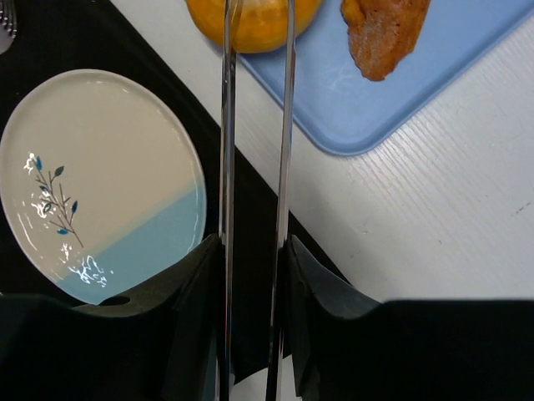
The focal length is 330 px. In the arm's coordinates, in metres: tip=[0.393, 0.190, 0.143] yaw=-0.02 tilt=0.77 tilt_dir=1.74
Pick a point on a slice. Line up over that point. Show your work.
Slice: at (385, 27)
Spot straight below the gripper: (286, 207)
Gap right in the image ≈ 0.067 m
Gap up in the image ≈ 0.128 m
Image right, in the arm's axes = (cos(yaw), sin(yaw)) = (cos(-0.02), sin(-0.02)) = (1.000, -0.020)
Image up, in the arm's axes = (-sin(yaw), cos(yaw)) = (0.020, 1.000)
Move = gap right × image right + gap up × image up = 0.067 × (1.000, -0.020) + 0.128 × (0.020, 1.000) = (0.070, 0.127) m
New position = tip + move = (0.393, 0.190) + (0.070, 0.127) = (0.463, 0.317) m
Distance to move = √(0.070² + 0.127²) = 0.145 m
Lined up before moving (within 0.02 m)? 0.145 ≥ 0.02, so no
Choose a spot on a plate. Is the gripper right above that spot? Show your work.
Plate: at (103, 188)
Spot straight below the gripper: (286, 207)
Gap right in the image ≈ -0.164 m
Gap up in the image ≈ 0.012 m
Image right, in the arm's axes = (cos(yaw), sin(yaw)) = (cos(-0.02), sin(-0.02)) = (1.000, -0.020)
Image up, in the arm's axes = (-sin(yaw), cos(yaw)) = (0.020, 1.000)
Move = gap right × image right + gap up × image up = -0.164 × (1.000, -0.020) + 0.012 × (0.020, 1.000) = (-0.164, 0.015) m
New position = tip + move = (0.393, 0.190) + (-0.164, 0.015) = (0.229, 0.205) m
Distance to move = √((-0.164)² + 0.015²) = 0.165 m
Lined up (within 0.02 m)? 0.165 ≥ 0.02, so no
